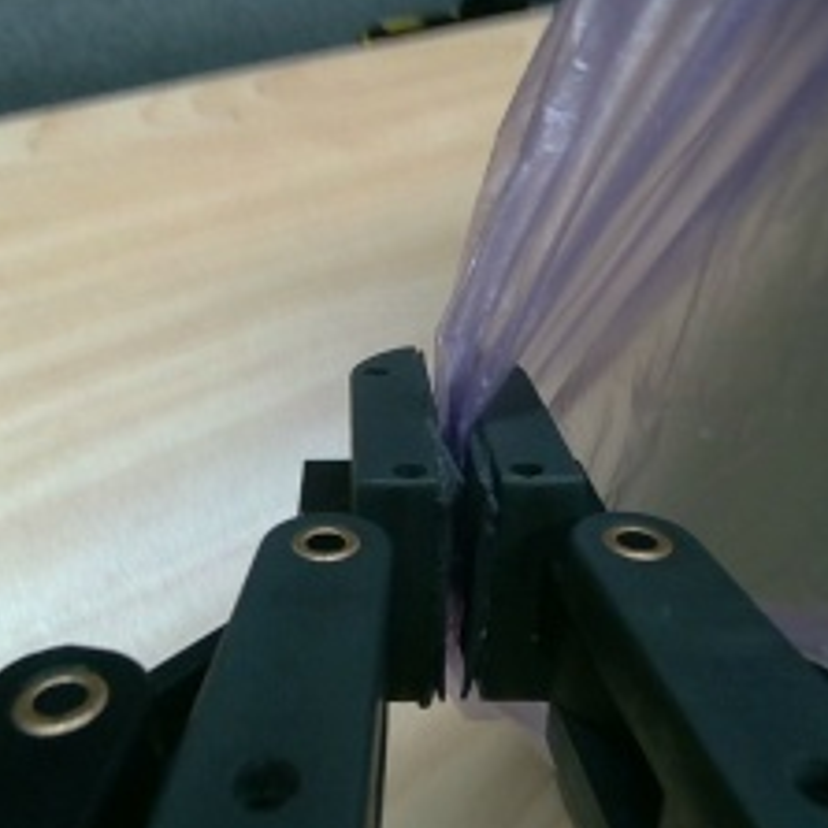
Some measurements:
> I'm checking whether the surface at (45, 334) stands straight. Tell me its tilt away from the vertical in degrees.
90 deg
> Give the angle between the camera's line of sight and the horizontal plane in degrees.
51 deg
